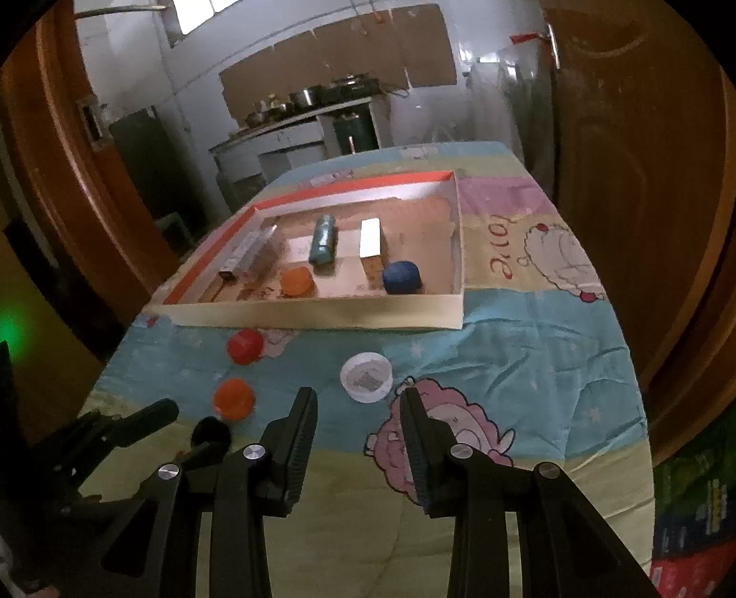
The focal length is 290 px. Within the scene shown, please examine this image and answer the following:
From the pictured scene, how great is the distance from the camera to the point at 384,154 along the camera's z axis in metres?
0.579

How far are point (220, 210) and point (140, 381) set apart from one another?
287.8 cm

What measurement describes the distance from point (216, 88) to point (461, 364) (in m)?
2.819

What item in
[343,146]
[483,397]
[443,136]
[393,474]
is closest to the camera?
[393,474]

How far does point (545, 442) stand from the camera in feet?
0.397

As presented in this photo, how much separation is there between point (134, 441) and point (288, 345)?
0.467 ft

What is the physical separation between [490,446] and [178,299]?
1.083 ft

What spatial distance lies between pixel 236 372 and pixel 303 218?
0.799 feet

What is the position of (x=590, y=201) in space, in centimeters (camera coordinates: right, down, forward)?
(64.1, -29.3, 63.8)

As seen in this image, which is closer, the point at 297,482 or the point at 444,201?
the point at 297,482

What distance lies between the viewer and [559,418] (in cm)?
12.8

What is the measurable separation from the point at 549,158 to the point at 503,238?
1.258 metres

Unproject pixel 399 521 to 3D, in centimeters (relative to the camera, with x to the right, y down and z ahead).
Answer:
(1.6, 10.6, 11.2)

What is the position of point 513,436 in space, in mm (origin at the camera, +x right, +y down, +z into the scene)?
(78, 71, 130)

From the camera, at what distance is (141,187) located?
186.1cm

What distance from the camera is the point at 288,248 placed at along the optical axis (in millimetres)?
329

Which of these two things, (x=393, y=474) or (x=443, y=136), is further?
(x=443, y=136)

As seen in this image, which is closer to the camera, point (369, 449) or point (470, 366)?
point (369, 449)

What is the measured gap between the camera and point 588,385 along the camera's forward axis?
136mm

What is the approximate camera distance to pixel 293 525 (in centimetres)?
11.7

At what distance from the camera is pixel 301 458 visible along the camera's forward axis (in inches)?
3.08

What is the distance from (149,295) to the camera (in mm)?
362

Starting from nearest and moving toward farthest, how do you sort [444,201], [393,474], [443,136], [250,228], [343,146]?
1. [393,474]
2. [444,201]
3. [250,228]
4. [443,136]
5. [343,146]
